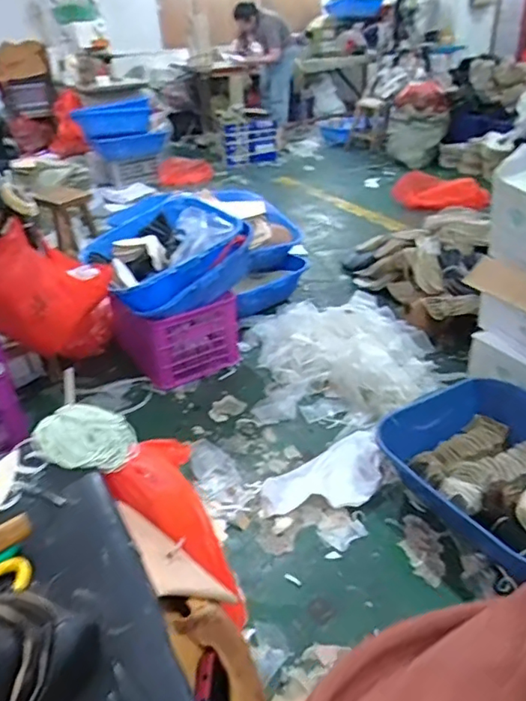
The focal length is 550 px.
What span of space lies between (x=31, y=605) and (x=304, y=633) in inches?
37.41

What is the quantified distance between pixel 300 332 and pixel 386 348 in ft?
1.17

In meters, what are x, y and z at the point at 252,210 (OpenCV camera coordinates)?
(-0.049, -0.687, 2.679)

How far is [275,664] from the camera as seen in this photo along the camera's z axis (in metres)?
1.17

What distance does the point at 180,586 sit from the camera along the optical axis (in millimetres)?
635

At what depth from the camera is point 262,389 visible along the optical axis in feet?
6.79

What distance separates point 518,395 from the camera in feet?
5.73

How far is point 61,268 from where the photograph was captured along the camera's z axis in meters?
1.84

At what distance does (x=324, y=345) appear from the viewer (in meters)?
2.04

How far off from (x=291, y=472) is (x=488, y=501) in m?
0.54

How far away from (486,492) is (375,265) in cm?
148.2

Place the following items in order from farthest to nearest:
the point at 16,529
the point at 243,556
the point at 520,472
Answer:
the point at 520,472 → the point at 243,556 → the point at 16,529

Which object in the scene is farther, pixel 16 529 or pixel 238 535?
pixel 238 535

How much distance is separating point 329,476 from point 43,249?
1163 millimetres

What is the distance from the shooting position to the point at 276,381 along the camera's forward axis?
81.55 inches

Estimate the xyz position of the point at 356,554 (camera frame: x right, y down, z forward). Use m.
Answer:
(0.238, 0.520, 1.397)

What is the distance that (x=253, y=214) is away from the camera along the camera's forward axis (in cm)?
268.8

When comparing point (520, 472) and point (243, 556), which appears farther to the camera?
point (520, 472)

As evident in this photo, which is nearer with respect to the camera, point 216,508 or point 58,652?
point 58,652

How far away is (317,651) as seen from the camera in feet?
3.88

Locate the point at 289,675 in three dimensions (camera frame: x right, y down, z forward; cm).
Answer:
(5.6, 68.4, 115.5)

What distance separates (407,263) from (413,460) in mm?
1215

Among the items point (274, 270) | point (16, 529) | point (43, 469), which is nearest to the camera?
point (16, 529)
